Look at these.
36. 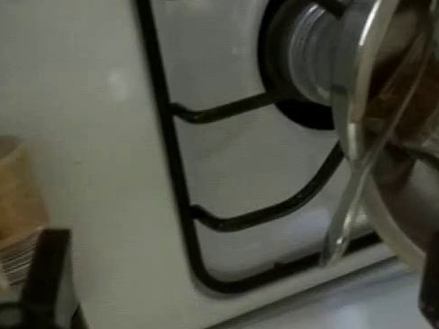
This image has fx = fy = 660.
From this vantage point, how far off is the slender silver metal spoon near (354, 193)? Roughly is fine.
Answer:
25 centimetres.
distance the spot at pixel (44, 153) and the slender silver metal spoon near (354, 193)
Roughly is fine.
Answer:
14 centimetres.
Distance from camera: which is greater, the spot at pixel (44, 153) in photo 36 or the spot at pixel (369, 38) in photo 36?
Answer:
The spot at pixel (44, 153) in photo 36.
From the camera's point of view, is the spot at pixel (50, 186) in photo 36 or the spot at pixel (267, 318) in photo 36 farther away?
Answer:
The spot at pixel (267, 318) in photo 36.
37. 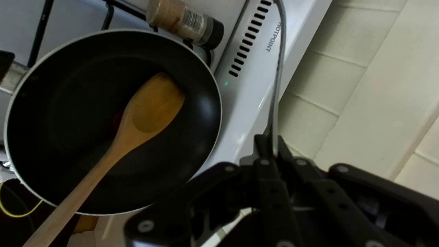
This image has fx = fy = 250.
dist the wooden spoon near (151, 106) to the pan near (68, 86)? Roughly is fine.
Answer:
10 centimetres.
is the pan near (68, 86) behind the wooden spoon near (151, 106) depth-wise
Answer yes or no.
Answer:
No.
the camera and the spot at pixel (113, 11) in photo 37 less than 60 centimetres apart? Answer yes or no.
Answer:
Yes.
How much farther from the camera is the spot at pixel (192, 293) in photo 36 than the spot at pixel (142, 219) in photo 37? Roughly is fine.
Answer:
27 centimetres.
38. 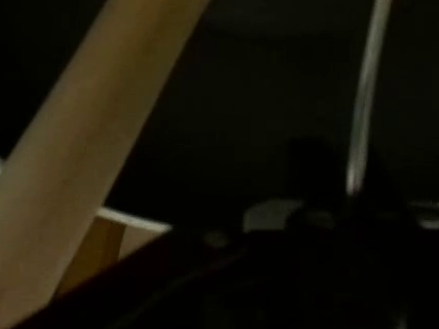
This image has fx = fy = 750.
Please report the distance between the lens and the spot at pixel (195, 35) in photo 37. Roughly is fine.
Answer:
35 centimetres.
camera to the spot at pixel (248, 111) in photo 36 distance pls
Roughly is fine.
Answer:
34 centimetres.
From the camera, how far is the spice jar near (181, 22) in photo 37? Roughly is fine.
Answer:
33 centimetres.
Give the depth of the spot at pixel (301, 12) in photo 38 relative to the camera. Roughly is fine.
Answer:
21 centimetres.
